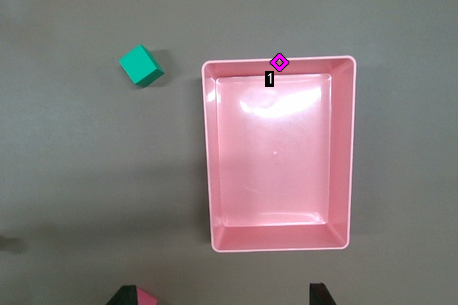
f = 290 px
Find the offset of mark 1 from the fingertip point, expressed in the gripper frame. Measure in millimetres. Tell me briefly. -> Looks like 71 mm right, 213 mm up and 320 mm forward.
